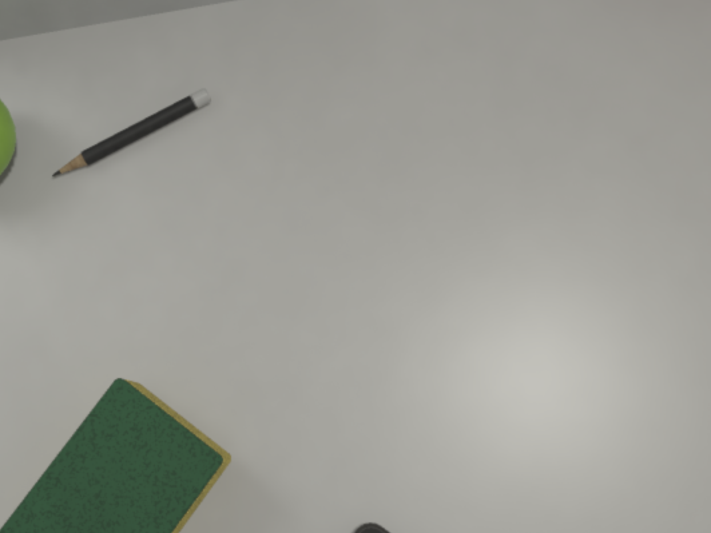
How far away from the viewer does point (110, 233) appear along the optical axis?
0.46 metres

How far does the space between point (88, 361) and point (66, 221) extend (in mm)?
88

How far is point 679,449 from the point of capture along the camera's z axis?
1.452 feet

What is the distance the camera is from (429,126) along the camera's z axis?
18.89 inches

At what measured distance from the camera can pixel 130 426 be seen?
0.40 metres

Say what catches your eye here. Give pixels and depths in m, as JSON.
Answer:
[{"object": "pen", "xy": [138, 131], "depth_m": 0.467}, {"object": "sponge", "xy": [107, 508], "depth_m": 0.393}]

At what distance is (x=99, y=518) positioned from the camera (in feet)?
1.28

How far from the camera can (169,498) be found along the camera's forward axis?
1.293 ft

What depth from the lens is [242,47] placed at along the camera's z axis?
1.606 ft

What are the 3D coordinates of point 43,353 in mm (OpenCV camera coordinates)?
(-183, 51, 447)

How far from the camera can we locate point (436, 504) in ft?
1.42

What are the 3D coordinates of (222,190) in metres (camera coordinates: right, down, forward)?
(-0.081, -0.046, 0.469)
